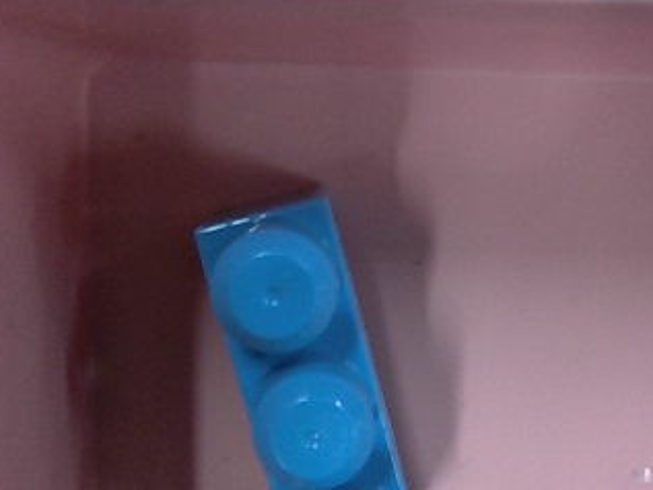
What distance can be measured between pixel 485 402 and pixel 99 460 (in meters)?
0.10

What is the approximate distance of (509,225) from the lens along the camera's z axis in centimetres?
25.3

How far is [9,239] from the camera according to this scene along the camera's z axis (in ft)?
0.64

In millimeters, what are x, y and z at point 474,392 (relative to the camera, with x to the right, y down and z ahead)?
(41, 41, 261)

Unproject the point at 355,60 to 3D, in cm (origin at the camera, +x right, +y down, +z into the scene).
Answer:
(0.7, -4.6, 23.6)

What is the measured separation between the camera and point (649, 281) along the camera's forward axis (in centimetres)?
25.7

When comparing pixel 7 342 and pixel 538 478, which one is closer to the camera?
pixel 7 342

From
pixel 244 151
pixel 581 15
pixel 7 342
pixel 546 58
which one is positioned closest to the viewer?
pixel 581 15

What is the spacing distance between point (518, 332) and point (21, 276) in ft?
0.42

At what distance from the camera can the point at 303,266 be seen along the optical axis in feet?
0.64

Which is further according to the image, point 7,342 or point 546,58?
point 546,58

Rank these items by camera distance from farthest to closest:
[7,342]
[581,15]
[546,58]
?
[546,58]
[7,342]
[581,15]

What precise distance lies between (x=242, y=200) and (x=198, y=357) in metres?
0.04

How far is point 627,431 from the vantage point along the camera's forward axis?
26.4 cm

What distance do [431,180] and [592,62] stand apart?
0.05 metres

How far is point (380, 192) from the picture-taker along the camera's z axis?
25.1cm

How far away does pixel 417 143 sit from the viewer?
249mm

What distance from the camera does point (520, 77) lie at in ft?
0.81

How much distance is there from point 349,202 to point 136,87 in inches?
2.42

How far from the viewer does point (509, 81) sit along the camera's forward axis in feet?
0.81

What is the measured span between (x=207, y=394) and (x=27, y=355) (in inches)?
2.42

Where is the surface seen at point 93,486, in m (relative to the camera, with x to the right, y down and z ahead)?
(-0.062, 0.065, 0.259)

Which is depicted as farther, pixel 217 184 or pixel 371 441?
pixel 217 184
